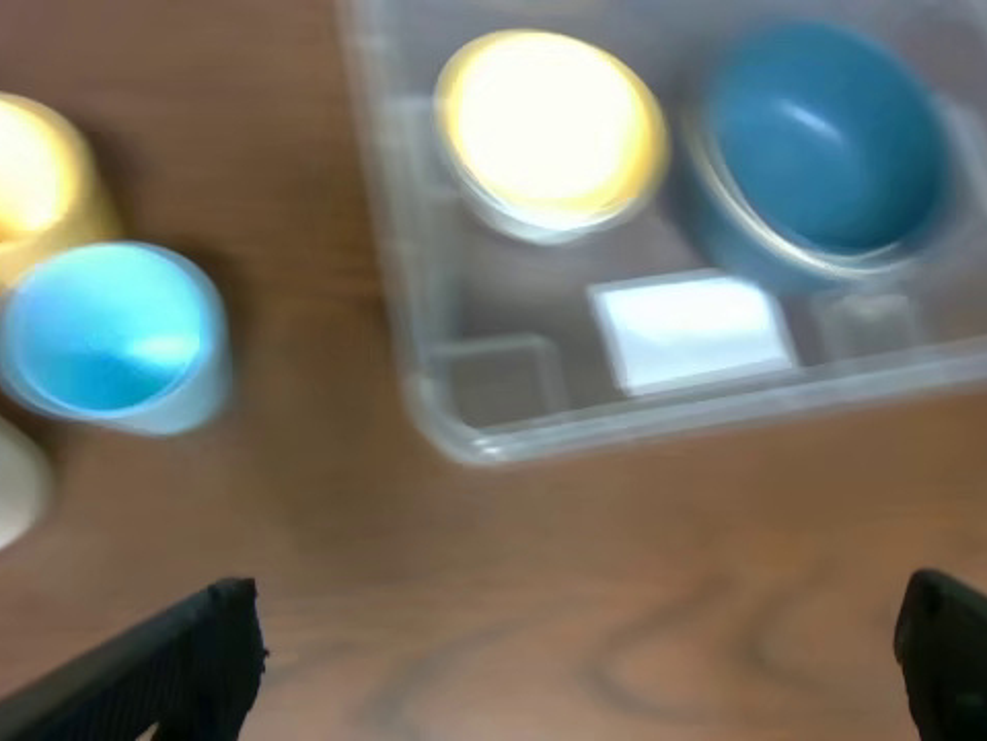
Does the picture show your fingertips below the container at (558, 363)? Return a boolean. True.
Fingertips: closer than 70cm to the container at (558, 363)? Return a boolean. True
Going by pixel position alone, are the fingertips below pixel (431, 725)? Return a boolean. False.
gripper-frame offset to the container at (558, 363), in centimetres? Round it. Go 1cm to the left, 10cm down and 30cm forward.
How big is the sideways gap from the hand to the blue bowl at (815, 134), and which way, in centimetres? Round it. Best guess: 17cm to the right.
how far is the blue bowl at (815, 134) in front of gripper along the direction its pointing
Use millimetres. About 415mm.
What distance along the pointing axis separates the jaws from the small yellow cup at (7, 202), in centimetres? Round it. About 26cm along the axis.
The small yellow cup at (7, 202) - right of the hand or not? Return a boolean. False
